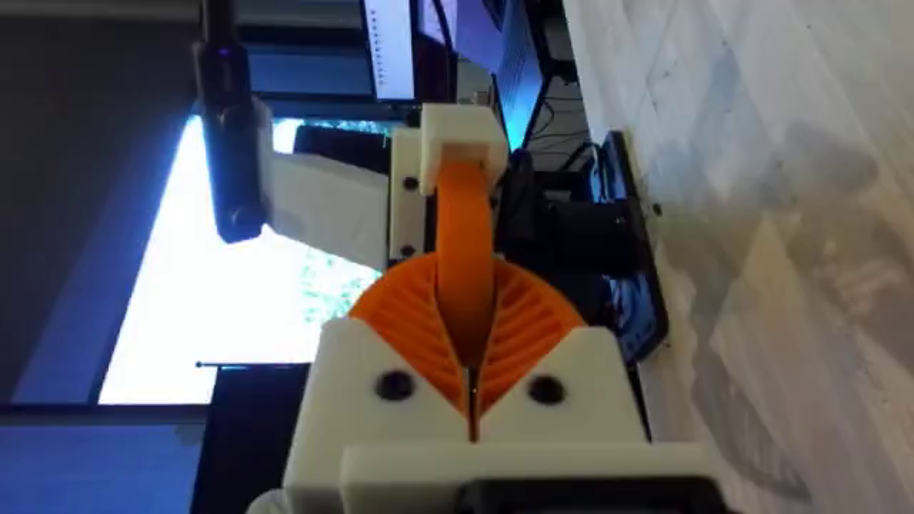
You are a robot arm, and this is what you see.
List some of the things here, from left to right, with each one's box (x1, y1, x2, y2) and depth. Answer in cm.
- window: [100, 117, 378, 404]; 280.2 cm
- computer monitor: [361, 0, 456, 103]; 200.7 cm
- computer monitor: [493, 0, 551, 151]; 95.9 cm

